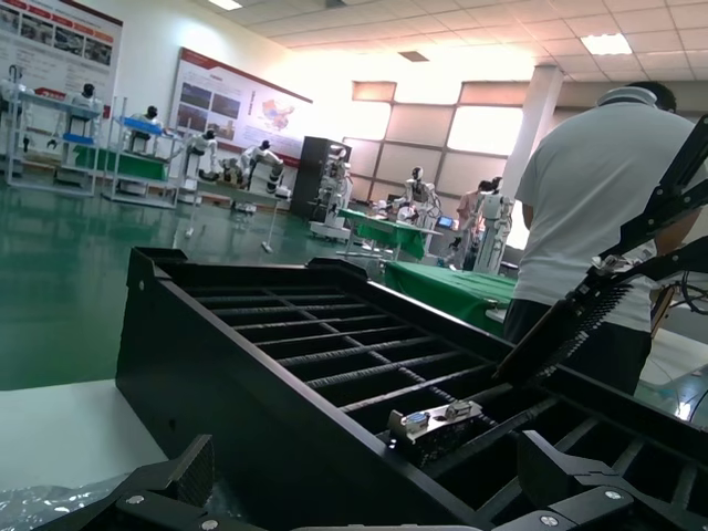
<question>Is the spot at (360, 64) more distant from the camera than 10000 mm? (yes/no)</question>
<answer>no</answer>
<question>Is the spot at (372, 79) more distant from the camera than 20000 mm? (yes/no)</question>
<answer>no</answer>
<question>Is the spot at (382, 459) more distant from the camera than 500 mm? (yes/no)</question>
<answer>no</answer>
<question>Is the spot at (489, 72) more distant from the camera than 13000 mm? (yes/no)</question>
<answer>no</answer>
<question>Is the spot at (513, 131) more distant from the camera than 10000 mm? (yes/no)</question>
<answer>no</answer>
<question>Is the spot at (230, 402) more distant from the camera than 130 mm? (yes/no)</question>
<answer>yes</answer>
